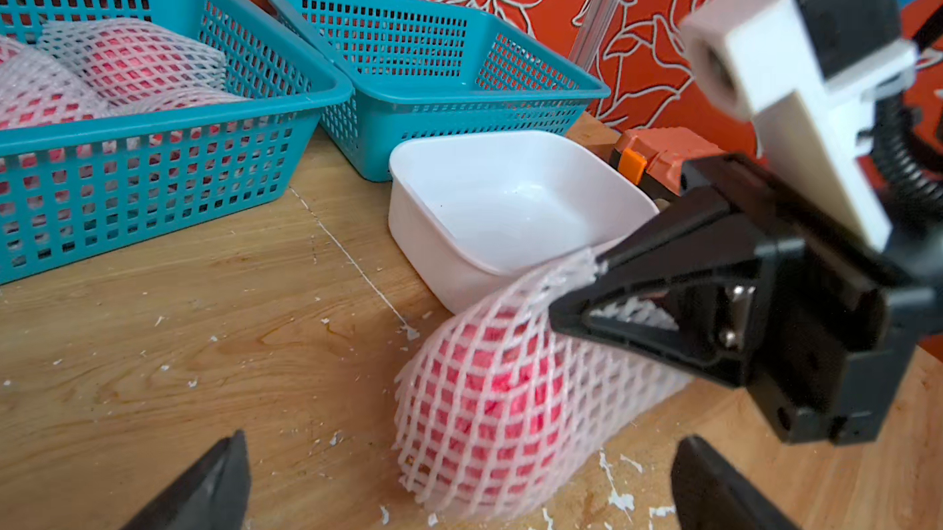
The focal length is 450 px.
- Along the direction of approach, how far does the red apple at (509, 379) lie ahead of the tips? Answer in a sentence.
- Depth-wise, along the approach, the red apple at (509, 379) lies in front of the fingers by 63 millimeters.
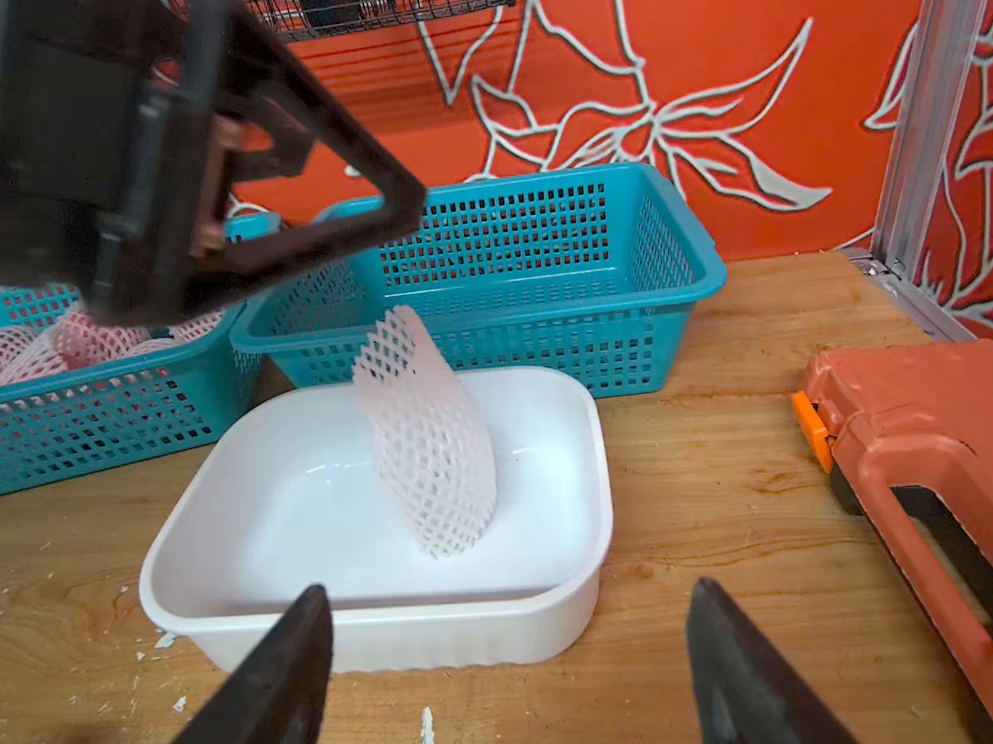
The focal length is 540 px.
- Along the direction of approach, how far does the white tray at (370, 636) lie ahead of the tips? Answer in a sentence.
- Depth-wise, along the approach, the white tray at (370, 636) lies in front of the fingers by 95 millimeters.
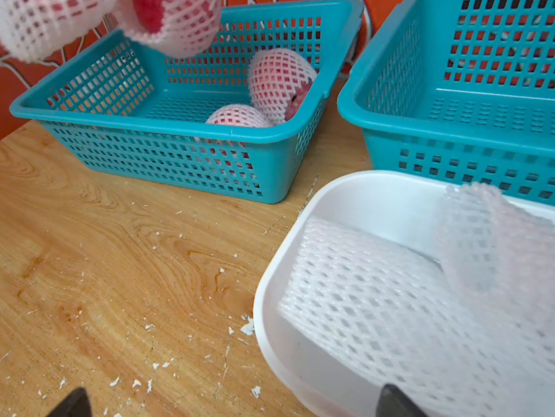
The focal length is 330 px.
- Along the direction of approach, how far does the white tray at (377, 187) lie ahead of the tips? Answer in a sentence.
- Depth-wise, along the approach, the white tray at (377, 187) lies in front of the fingers by 169 millimeters.
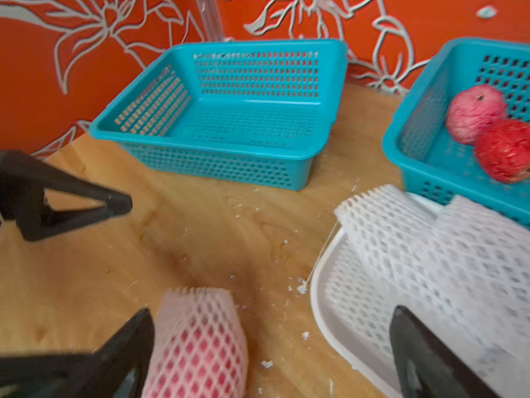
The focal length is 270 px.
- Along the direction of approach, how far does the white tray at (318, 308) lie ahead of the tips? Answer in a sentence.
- Depth-wise, along the approach, the white tray at (318, 308) lies in front of the fingers by 94 millimeters.
